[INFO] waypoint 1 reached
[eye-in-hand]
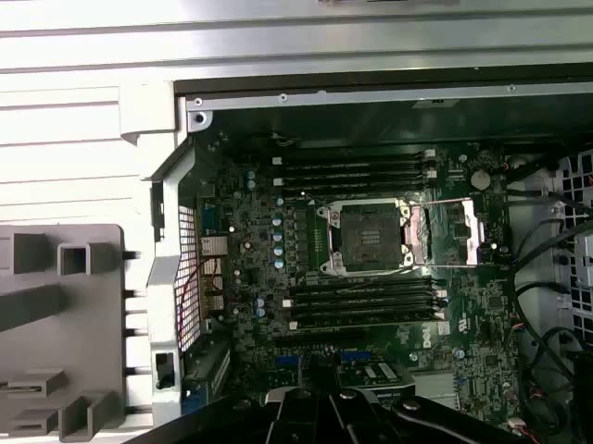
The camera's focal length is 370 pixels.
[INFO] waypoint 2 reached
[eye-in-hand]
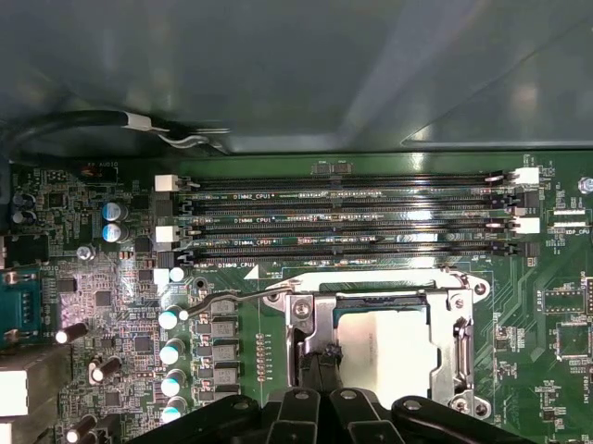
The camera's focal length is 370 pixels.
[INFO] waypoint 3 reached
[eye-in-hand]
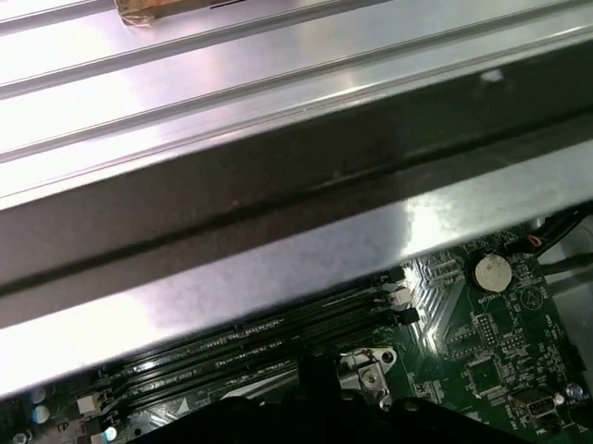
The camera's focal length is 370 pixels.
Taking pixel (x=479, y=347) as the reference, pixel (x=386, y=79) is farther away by 3.6 cm.
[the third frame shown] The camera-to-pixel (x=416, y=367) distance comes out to 18.6 cm.
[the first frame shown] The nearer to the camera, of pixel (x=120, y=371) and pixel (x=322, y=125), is pixel (x=322, y=125).
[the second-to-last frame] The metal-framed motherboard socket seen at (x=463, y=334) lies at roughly 16.2 cm from the camera.
